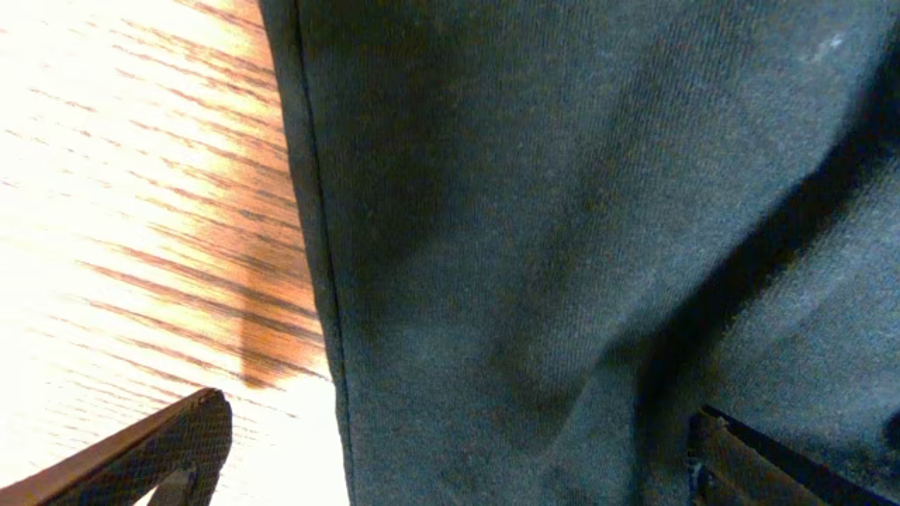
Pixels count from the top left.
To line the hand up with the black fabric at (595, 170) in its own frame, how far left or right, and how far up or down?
Right: 27 mm and up: 49 mm.

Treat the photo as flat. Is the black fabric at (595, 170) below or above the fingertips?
Above.

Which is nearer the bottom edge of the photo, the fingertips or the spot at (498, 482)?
The spot at (498, 482).

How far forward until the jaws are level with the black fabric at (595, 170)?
11 mm.

